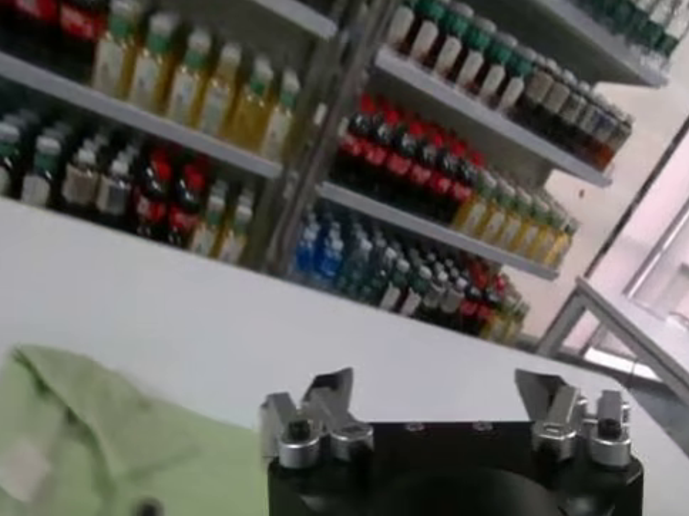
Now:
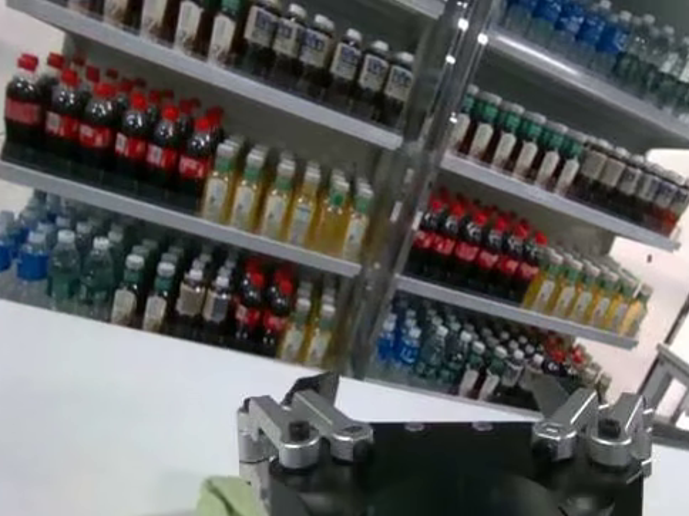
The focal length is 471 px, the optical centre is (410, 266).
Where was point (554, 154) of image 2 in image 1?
[500, 69]
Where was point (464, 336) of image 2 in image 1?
[389, 253]
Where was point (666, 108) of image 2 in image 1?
[619, 36]
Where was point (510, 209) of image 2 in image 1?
[449, 124]
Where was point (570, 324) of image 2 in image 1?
[496, 251]
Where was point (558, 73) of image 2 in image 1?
out of view
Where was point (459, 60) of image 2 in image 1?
out of view
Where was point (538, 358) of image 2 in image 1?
[462, 282]
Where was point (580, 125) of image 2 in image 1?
[529, 41]
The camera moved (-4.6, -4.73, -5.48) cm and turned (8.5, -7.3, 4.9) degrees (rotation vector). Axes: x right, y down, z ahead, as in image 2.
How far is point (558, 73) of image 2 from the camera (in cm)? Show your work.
In image 1: out of view, so can't triangulate
Estimated depth ≈ 132.8 cm
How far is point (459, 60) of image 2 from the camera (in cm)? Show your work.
In image 1: out of view, so can't triangulate
Estimated depth ≈ 108.9 cm
